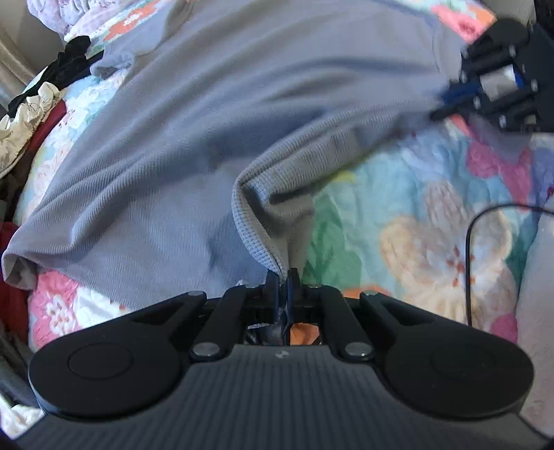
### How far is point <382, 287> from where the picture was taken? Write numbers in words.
nineteen centimetres

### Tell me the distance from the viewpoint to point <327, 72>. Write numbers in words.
twenty-four centimetres

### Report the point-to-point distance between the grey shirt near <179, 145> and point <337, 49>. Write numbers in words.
twenty-one centimetres

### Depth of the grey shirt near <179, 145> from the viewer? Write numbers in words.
twenty-one centimetres

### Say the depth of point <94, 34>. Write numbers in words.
forty-seven centimetres

